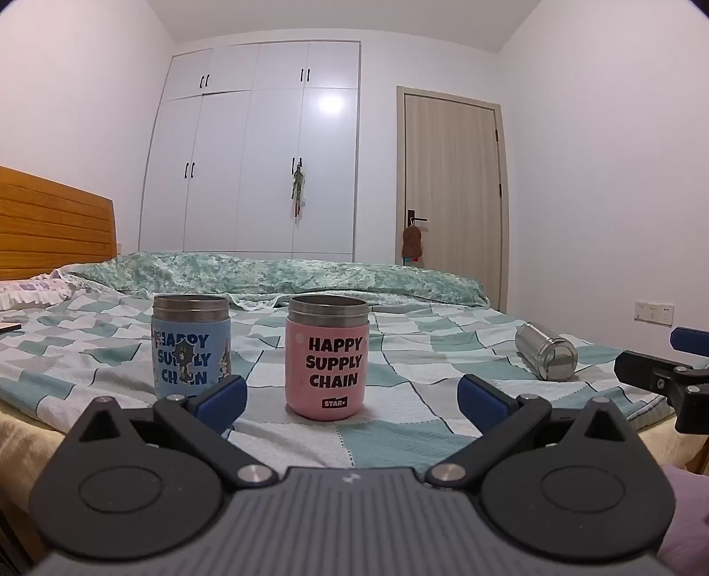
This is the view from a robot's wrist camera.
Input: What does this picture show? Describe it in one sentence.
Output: A black gripper with blue pads faces a bed with a checkered sheet, on which stand a blue and a pink container with a silver one lying on its side, with a white wardrobe and a wooden door behind.
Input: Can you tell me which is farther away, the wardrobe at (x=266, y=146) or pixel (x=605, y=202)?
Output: Farther: the wardrobe at (x=266, y=146)
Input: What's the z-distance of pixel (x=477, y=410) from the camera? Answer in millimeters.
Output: Estimated at 121mm.
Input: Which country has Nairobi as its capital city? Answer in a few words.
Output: Kenya, in East Africa
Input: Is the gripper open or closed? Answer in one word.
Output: Open
